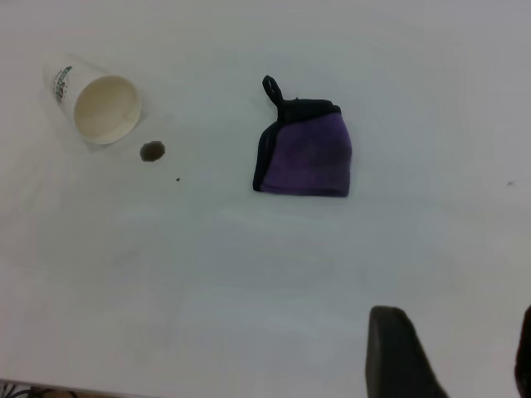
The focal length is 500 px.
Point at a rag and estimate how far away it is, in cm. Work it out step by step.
Position in the image: (308, 152)
Opposite edges: (262, 133), (350, 142)
Size in the image = √((350 − 262)² + (142 − 133)²) = 88 px
Real size ≈ 10.3 cm
Depth = focal length × real size ÷ size in the image = 500 × 10.3 ÷ 88 = 58.5 cm
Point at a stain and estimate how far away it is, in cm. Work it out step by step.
Position in the image: (152, 151)
Opposite edges: (140, 155), (164, 147)
Size in the image = √((164 − 140)² + (155 − 147)²) = 25 px
Real size ≈ 3.0 cm
Depth = focal length × real size ÷ size in the image = 500 × 3.0 ÷ 25 = 60.0 cm
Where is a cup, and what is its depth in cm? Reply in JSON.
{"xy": [99, 103], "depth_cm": 63.3}
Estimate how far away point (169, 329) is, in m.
0.495
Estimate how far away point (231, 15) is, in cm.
73.6
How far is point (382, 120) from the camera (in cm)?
60.7
